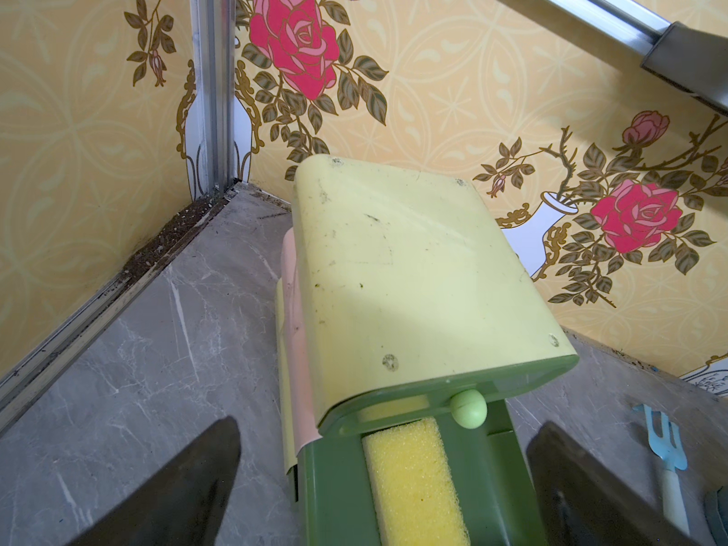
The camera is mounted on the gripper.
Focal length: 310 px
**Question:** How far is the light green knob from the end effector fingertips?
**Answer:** 12.3 centimetres

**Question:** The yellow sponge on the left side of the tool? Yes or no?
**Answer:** No

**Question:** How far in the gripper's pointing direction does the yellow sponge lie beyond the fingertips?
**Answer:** 9.5 centimetres

